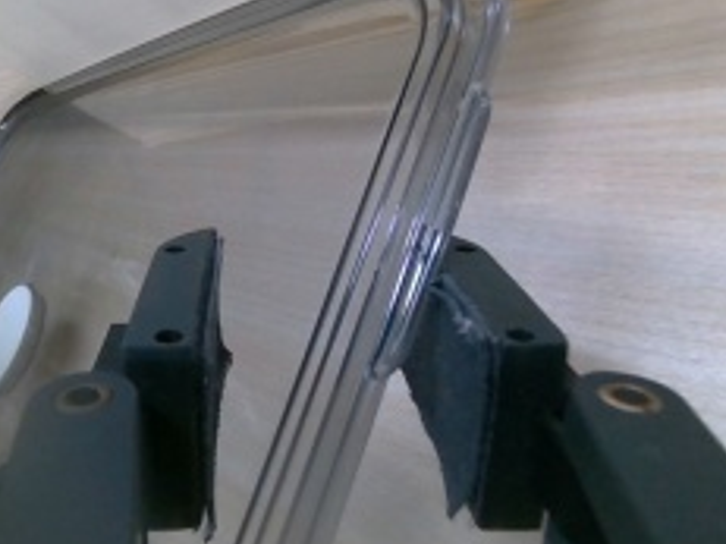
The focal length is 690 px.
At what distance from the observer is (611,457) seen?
0.065 meters

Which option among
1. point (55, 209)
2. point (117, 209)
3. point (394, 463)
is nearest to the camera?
point (394, 463)

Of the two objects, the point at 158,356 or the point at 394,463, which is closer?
the point at 158,356

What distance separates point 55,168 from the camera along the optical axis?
274mm

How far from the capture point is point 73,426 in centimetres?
6.2

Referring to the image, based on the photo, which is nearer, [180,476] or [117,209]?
[180,476]

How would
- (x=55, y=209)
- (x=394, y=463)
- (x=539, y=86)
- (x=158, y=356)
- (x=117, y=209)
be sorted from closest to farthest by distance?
(x=158, y=356) < (x=394, y=463) < (x=539, y=86) < (x=117, y=209) < (x=55, y=209)

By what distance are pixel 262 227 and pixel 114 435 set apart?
0.417 ft

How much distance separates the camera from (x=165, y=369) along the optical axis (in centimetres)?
7.2

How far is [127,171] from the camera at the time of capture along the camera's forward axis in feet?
0.777

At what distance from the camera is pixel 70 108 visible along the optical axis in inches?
11.31

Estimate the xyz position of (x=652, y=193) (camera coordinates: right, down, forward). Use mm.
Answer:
(46, -13, 120)

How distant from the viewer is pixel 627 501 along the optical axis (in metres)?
0.061

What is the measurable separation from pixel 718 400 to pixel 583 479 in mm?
44

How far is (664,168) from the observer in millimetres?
120

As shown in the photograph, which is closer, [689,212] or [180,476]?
[180,476]

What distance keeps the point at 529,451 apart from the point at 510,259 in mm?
57

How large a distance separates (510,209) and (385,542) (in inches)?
2.53

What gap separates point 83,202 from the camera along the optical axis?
249mm

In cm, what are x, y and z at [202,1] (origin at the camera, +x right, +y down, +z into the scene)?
(-4.4, -7.5, 18.2)

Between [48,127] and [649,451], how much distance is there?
295 mm

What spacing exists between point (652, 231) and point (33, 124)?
28.9 cm

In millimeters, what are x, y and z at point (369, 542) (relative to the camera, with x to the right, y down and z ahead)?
(1, 47, 121)
